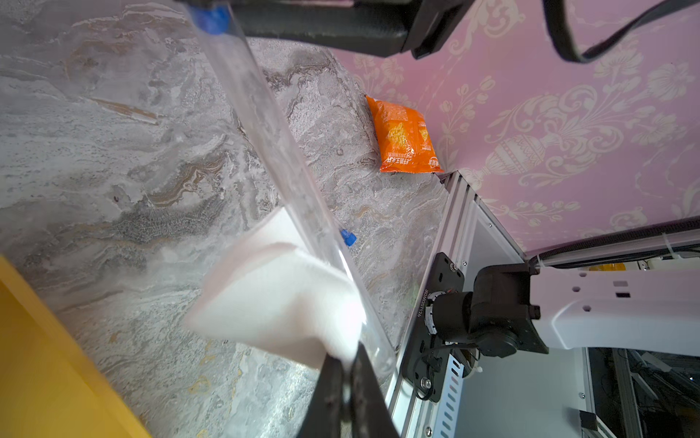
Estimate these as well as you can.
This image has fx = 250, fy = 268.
The orange bag at (407,136) - up or down from the gripper's centerline in the wrist image? To point straight at the orange bag at (407,136), the robot's hand shifts in its camera picture up.
Do we move right or left to line up with the orange bag at (407,136)? The side of the gripper that the orange bag at (407,136) is on is the right.
fingertips to the orange bag at (407,136), forward component along the gripper's pointing direction only? Depth-wise, along the approach, the orange bag at (407,136) lies in front of the fingers by 351 mm.
